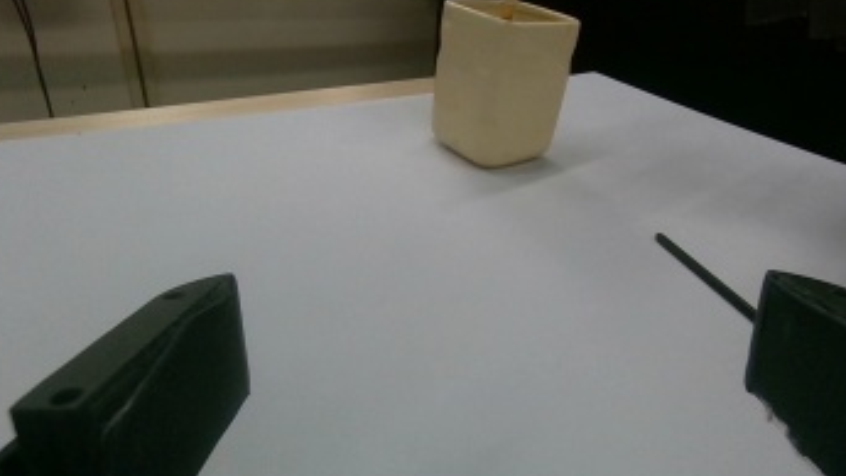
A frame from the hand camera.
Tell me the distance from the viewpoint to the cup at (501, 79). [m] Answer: About 0.372 meters.
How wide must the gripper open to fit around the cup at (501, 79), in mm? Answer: About 100 millimeters.
